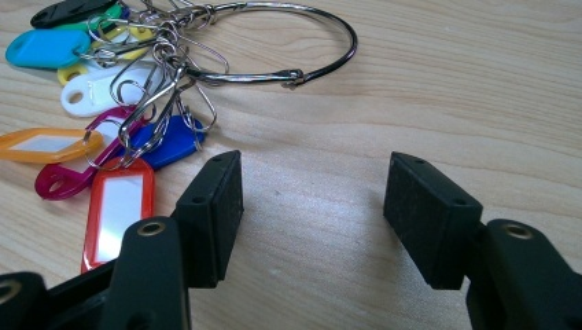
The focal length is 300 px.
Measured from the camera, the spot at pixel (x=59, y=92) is 0.134 m away.
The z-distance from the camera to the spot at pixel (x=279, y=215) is 0.108 m.
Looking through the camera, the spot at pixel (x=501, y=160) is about 0.121 m away.
